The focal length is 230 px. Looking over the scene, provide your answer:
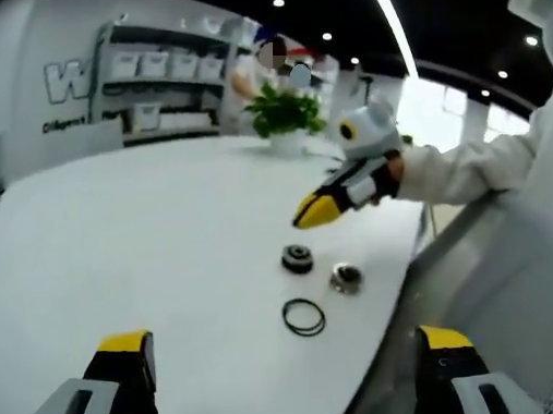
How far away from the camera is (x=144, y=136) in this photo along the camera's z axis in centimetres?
191.5

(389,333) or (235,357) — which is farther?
(389,333)

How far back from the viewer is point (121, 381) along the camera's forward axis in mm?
50

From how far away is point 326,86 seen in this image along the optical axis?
13.805 ft

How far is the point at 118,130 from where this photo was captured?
971mm

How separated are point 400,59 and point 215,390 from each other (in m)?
5.684

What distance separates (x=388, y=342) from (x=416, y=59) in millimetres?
5122

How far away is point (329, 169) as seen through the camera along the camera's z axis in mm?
828

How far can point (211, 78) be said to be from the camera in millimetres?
2153

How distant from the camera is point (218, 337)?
7.28 inches

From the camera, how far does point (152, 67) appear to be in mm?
1643

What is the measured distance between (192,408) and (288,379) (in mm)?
84

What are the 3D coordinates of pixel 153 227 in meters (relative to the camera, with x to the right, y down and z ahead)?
(-0.203, 0.030, 0.341)

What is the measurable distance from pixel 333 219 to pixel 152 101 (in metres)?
2.783

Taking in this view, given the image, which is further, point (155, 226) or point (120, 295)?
point (155, 226)

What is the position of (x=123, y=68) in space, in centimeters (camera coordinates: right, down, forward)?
(-133.3, -125.5, 142.0)

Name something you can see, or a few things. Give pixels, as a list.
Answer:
- rings (303, 316)

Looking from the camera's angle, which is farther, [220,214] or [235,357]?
[220,214]
